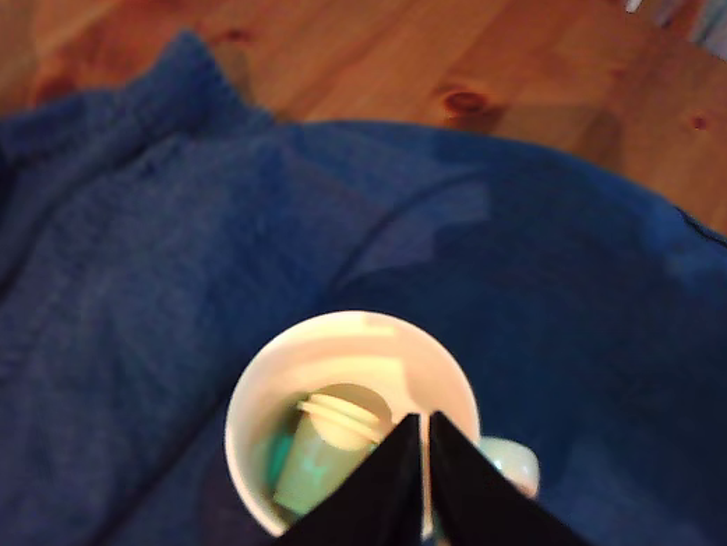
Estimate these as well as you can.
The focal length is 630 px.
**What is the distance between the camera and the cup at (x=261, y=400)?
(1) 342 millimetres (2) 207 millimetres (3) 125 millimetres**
(2) 207 millimetres

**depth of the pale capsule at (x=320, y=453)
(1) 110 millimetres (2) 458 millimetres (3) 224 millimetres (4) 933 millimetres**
(3) 224 millimetres

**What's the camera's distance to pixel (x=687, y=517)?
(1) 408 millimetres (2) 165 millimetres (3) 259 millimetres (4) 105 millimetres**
(3) 259 millimetres

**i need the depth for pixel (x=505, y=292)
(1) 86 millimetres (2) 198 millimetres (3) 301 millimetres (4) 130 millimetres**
(3) 301 millimetres

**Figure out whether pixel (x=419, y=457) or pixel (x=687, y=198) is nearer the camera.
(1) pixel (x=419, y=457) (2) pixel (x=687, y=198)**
(1) pixel (x=419, y=457)

